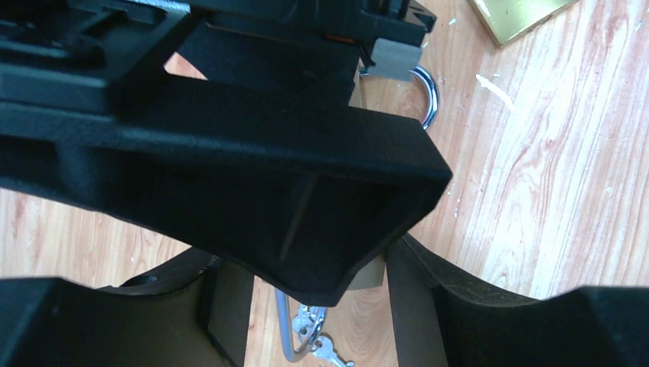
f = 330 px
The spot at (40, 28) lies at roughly 47 mm from the camera.
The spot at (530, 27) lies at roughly 191 mm from the camera.
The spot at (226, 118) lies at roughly 52 mm from the camera.
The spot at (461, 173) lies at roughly 218 mm from the camera.
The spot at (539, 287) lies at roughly 208 mm from the camera.
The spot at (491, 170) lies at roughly 212 mm from the camera.
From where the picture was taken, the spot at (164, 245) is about 304 mm away.
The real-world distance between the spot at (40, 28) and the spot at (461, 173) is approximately 215 mm.
